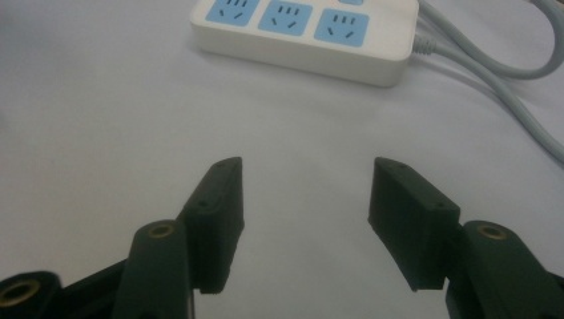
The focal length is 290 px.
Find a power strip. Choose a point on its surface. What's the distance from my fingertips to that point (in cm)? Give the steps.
Where the fingertips would meet: pixel (304, 176), depth ~ 11.2 cm
Power strip: pixel (343, 39), depth ~ 20.2 cm
Ahead = object depth - fingertip depth = 20.2 - 11.2 = 9.0 cm
Right of the fingertips ~ 3.5 cm
Down from the fingertips ~ -9.1 cm
Total distance = sqrt(ahead**2 + right**2 + down**2) = sqrt(9.0**2 + 3.5**2 + (-9.1)**2) = 13.3 cm
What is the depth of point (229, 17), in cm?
21.7
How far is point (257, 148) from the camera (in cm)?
20.2
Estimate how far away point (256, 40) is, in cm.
21.3
